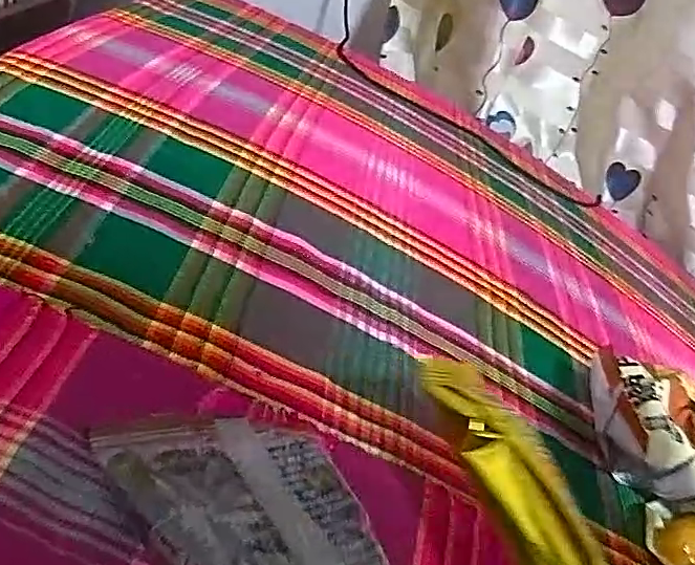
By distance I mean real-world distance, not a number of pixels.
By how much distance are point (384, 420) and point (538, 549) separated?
0.08 metres

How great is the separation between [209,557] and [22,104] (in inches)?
8.96

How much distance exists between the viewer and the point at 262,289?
237 mm

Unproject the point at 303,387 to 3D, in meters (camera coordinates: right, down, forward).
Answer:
(-0.014, 0.034, 0.208)

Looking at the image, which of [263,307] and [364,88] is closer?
[263,307]

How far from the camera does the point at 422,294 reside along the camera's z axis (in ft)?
0.97

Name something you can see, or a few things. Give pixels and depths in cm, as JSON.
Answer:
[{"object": "grey-white snack packet", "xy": [256, 557], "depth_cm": 13.8}]

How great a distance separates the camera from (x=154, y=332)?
0.19m

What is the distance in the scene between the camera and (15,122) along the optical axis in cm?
24.9

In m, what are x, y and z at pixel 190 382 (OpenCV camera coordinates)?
(-0.046, 0.029, 0.185)

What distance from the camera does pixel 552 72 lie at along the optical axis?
699 millimetres

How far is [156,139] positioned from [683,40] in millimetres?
568

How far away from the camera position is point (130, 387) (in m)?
0.17

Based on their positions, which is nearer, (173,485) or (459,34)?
(173,485)

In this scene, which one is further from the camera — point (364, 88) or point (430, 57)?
point (430, 57)

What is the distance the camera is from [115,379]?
0.17 m

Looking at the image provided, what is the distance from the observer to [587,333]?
0.37 m

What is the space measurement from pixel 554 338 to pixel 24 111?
0.28m
